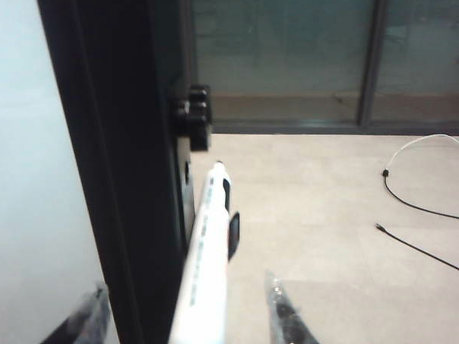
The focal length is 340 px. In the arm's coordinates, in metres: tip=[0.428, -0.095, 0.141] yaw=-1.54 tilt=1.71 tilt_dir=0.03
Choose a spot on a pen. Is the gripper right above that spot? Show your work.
Pen: at (205, 260)
Where the gripper would land: (188, 306)
Offset right in the picture ≈ 0.003 m
Offset up in the picture ≈ 0.019 m
Picture right, in the arm's axes = (cos(yaw), sin(yaw)) = (cos(-1.54), sin(-1.54)) = (0.031, -1.000)
Picture up, in the arm's axes = (-sin(yaw), cos(yaw)) = (1.000, 0.031)
Move = offset right × picture right + offset up × picture up = 0.003 × (0.031, -1.000) + 0.019 × (1.000, 0.031) = (0.019, -0.002) m
New position = tip + move = (0.428, -0.095) + (0.019, -0.002) = (0.447, -0.097) m
Length of the move = √(0.019² + (-0.002)²) = 0.019 m
Lined up (within 0.02 m)? 0.019 < 0.02, so yes
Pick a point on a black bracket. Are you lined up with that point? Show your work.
Black bracket: at (194, 116)
Where the gripper would land: (188, 306)
Offset right in the picture ≈ 0.001 m
Offset up in the picture ≈ 0.028 m
Picture right, in the arm's axes = (cos(yaw), sin(yaw)) = (cos(-1.54), sin(-1.54)) = (0.031, -1.000)
Picture up, in the arm's axes = (-sin(yaw), cos(yaw)) = (1.000, 0.031)
Move = offset right × picture right + offset up × picture up = 0.001 × (0.031, -1.000) + 0.028 × (1.000, 0.031) = (0.028, 0.000) m
New position = tip + move = (0.428, -0.095) + (0.028, 0.000) = (0.456, -0.095) m
Length of the move = √(0.028² + 0.000²) = 0.028 m
Lined up (within 0.02 m)? 0.028 ≥ 0.02, so no
